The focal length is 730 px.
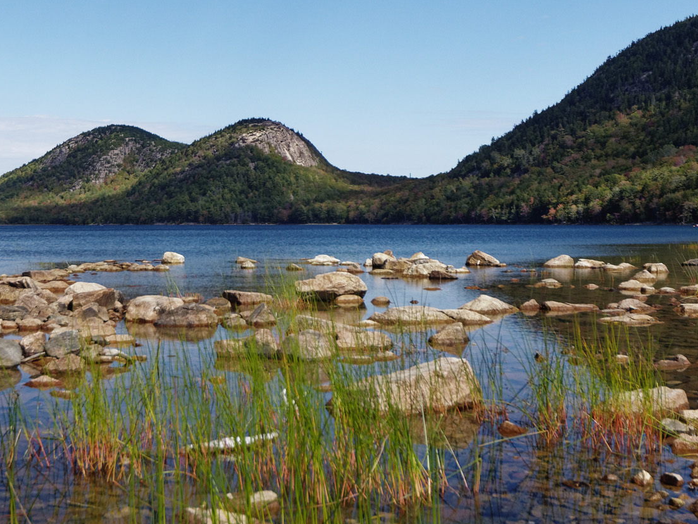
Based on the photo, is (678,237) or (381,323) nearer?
(381,323)

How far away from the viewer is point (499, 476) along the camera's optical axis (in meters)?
7.79

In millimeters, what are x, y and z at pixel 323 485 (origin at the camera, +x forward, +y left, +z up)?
(5392, 205, -1614)

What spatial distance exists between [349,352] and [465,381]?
2886 mm

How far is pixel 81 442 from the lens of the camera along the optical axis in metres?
7.37

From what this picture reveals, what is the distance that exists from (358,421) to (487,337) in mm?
10605

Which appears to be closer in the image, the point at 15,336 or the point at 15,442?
the point at 15,442

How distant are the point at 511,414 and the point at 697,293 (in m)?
17.4

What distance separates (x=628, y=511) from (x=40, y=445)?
5.86 metres

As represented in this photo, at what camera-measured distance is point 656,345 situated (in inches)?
606

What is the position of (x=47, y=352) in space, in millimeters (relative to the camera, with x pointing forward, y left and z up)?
(13253, 5671, -1711)

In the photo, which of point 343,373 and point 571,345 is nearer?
point 343,373

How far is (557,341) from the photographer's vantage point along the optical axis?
15.5 metres

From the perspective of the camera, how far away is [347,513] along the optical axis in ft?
21.3

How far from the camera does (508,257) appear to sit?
5317 cm

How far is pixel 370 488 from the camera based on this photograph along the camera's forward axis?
241 inches

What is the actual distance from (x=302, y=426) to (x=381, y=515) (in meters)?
1.11

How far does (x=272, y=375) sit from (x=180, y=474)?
326cm

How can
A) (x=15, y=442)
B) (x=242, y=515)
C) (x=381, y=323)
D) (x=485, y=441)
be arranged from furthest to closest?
(x=381, y=323)
(x=485, y=441)
(x=15, y=442)
(x=242, y=515)

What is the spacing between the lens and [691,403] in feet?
35.4

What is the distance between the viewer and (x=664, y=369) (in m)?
13.1

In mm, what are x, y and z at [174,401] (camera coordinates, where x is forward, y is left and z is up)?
(7013, 1700, -1351)

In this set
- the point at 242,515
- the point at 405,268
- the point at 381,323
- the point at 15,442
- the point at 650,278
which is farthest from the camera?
the point at 405,268
